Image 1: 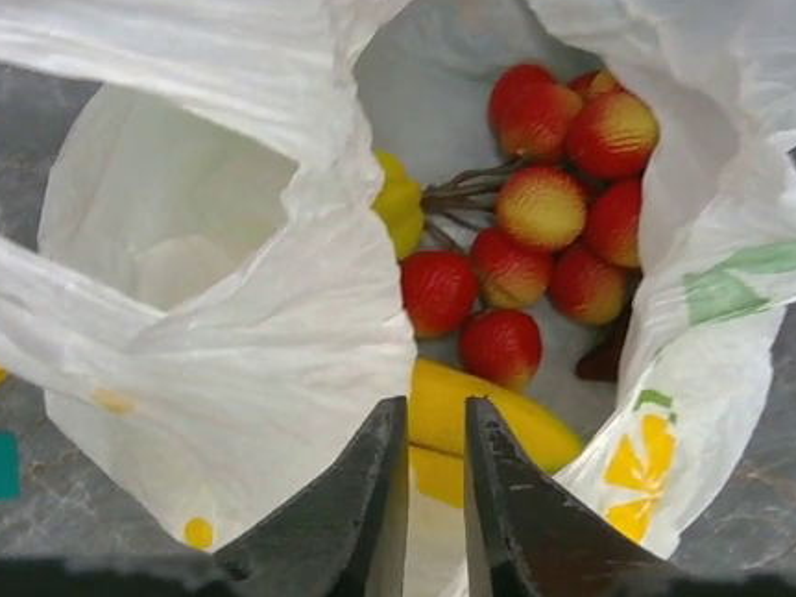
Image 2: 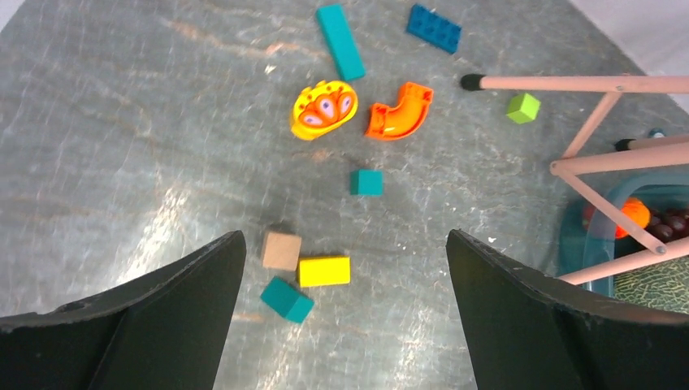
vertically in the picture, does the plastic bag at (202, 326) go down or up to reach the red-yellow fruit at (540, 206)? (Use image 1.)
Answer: Up
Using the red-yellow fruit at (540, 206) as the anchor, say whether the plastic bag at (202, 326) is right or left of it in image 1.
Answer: Left
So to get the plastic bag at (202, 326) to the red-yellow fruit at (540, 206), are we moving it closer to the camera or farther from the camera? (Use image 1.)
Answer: Farther
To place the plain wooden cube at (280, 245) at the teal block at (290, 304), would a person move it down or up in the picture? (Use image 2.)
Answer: Down
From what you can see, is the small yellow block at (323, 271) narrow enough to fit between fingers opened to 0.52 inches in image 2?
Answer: No
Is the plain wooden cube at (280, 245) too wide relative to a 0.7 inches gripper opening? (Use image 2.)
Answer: Yes
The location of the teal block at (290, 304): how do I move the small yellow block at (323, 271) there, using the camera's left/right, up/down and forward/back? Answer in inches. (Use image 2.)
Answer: Left: 1.1 inches / down: 1.0 inches / back: 0.7 inches
